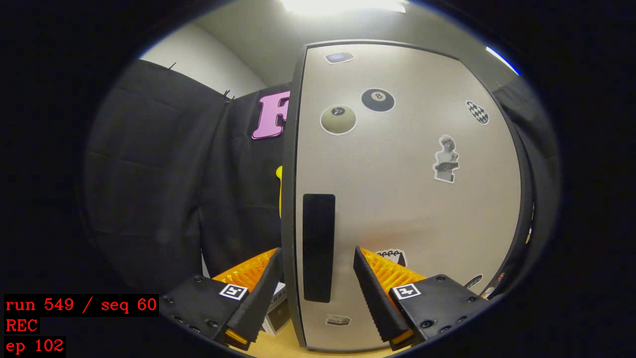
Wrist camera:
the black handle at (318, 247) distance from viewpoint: 16.4 centimeters
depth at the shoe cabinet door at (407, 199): 15.4 centimeters
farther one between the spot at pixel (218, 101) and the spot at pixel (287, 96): the spot at pixel (218, 101)
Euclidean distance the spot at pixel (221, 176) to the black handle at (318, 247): 73.6 centimeters
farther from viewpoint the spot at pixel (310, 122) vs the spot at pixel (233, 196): the spot at pixel (233, 196)
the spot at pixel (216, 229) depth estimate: 65.2 centimeters
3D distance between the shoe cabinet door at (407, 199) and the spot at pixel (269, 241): 58.8 centimeters
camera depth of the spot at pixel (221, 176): 69.5 centimeters
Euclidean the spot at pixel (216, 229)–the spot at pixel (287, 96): 83.7 centimeters
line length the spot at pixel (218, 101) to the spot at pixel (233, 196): 82.1 centimeters
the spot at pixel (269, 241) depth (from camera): 59.6 centimeters
